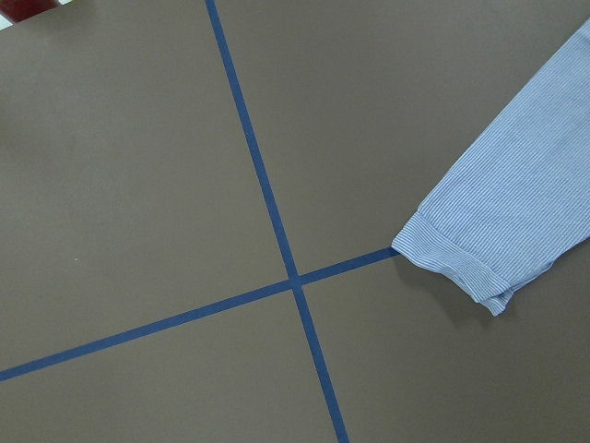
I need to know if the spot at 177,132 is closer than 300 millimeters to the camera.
no
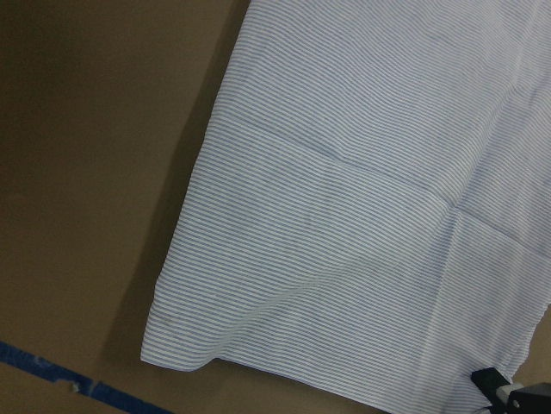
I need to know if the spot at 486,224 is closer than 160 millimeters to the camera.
no
